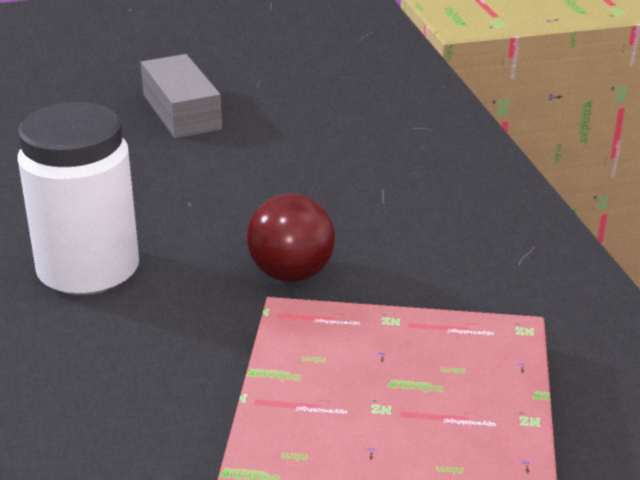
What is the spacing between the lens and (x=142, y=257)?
75.8 cm

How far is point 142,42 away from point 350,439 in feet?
1.946

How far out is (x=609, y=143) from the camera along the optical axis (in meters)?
1.799

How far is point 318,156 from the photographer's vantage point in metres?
0.878

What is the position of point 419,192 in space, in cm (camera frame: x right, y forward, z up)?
(7.3, 83.2, 3.5)

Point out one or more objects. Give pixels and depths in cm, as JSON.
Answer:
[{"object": "ball", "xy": [291, 237], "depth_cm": 69.8}, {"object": "block", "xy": [181, 95], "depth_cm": 89.7}]

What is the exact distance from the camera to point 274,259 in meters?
0.704

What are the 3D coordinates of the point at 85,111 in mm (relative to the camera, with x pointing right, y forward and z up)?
(-145, 698, 79)

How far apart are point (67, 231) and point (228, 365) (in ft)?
0.426

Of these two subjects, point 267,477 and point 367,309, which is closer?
point 267,477

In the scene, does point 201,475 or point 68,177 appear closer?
point 201,475

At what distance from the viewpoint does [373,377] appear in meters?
0.620

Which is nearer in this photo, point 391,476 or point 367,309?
point 391,476

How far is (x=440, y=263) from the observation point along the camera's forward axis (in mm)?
754

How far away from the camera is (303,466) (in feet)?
1.843

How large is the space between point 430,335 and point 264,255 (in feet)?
0.399

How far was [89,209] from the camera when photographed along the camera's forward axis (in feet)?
2.241

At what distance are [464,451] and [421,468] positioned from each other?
0.026 m
